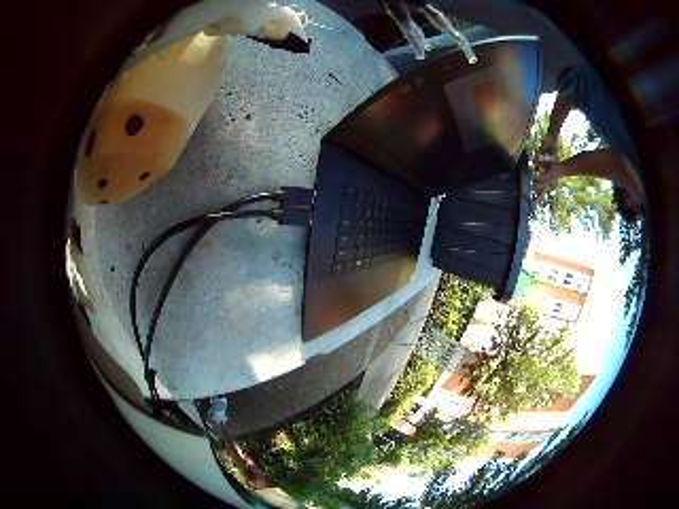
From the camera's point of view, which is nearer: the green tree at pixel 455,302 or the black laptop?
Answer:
the black laptop
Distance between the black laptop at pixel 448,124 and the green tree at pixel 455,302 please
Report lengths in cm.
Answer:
441 centimeters
